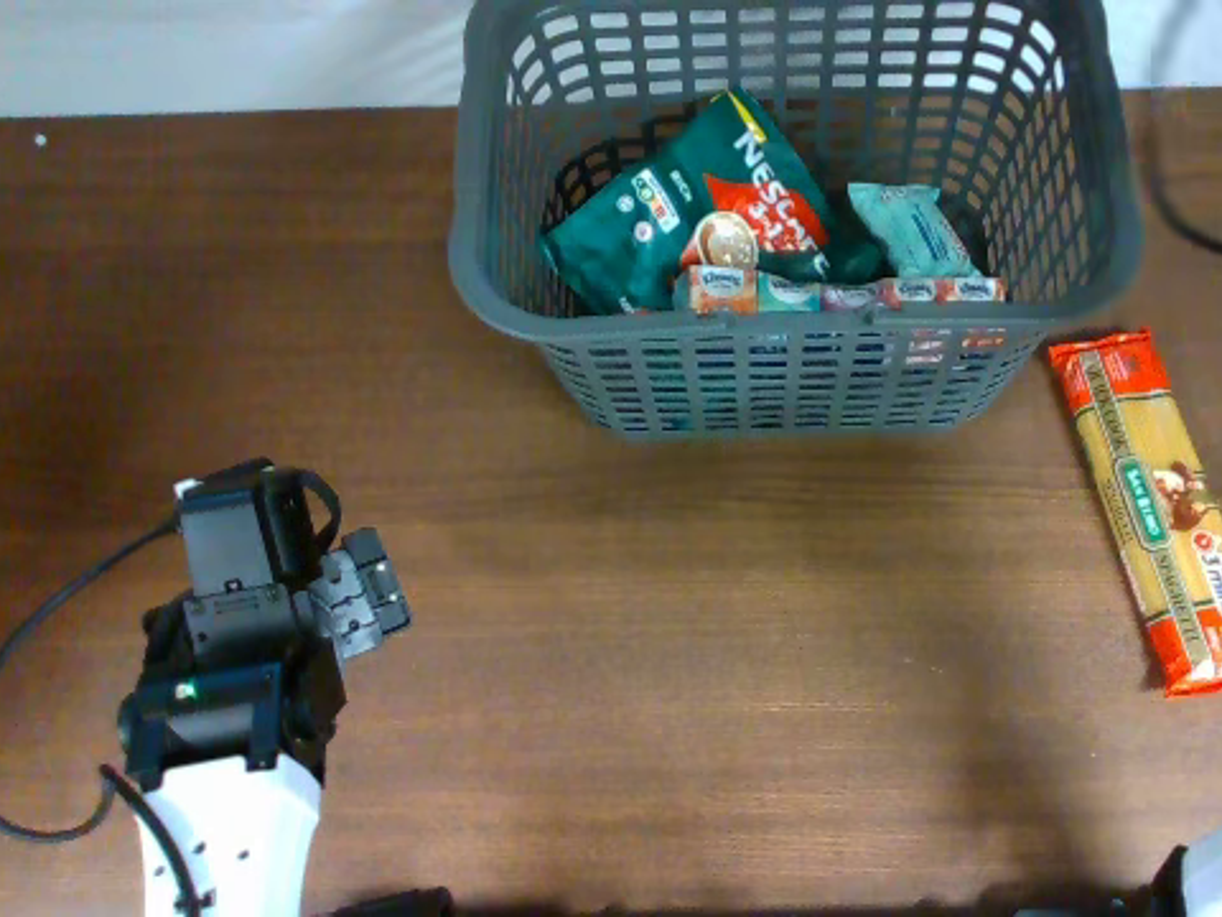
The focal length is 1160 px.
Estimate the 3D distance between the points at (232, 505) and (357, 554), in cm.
17.2
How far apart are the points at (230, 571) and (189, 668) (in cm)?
5.6
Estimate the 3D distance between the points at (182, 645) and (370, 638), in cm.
10.6
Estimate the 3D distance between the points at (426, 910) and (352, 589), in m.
0.195
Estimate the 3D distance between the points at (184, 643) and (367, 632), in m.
0.100
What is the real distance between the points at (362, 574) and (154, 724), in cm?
22.1
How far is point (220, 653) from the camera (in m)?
0.528
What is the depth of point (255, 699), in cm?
50.8
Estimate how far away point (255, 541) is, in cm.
55.8
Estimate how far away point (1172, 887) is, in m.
0.711
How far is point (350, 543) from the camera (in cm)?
72.2
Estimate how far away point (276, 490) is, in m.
0.581
